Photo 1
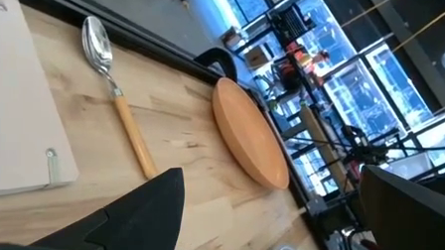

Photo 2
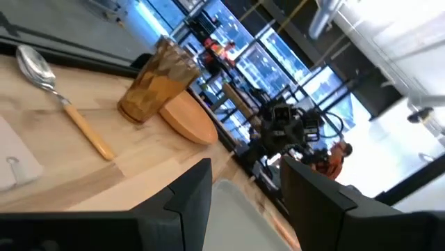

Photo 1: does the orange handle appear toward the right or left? left
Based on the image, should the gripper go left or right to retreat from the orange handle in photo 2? right
